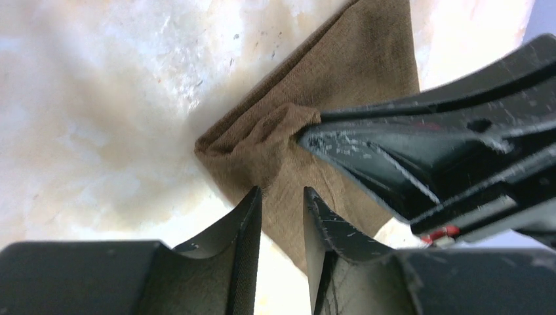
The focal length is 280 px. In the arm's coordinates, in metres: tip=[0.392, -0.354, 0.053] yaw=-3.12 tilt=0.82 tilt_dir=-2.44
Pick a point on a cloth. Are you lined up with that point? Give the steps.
Cloth: pixel (350, 69)
Spot straight below the gripper: (246, 172)
Error right in the picture ≈ 0.076 m
Error up in the picture ≈ 0.057 m
Picture right, in the arm's axes = (cos(yaw), sin(yaw)) = (cos(-3.12), sin(-3.12)) = (-1.000, -0.022)
Picture up, in the arm's axes = (-sin(yaw), cos(yaw)) = (0.022, -1.000)
Move = error right × picture right + error up × picture up = 0.076 × (-1.000, -0.022) + 0.057 × (0.022, -1.000) = (-0.075, -0.059) m
New position = tip + move = (0.392, -0.354) + (-0.075, -0.059) = (0.317, -0.413) m
Distance to move = √((-0.075)² + (-0.059)²) = 0.095 m
Lined up (within 0.02 m)? 0.095 ≥ 0.02, so no
